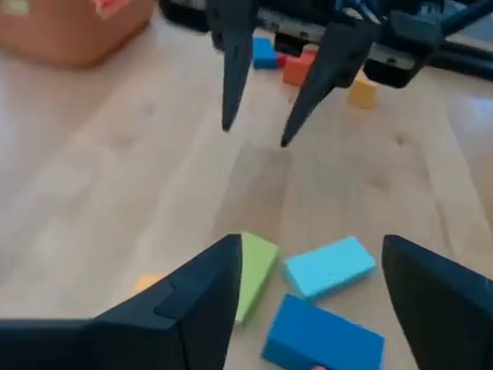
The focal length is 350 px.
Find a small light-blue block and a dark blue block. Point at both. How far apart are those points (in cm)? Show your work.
Small light-blue block: at (327, 268), depth ≈ 23.2 cm
Dark blue block: at (266, 58), depth ≈ 42.3 cm
Offset in the image plane ≈ 22.2 cm
Depth offset = 42.3 - 23.2 = 19.1 cm
Total distance = sqrt(offset in the image plane^2 + depth offset^2) = sqrt(22.2^2 + 19.1^2) = 29.3 cm
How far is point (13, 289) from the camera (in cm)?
20.1
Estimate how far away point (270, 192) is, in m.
0.29
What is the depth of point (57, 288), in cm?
20.6
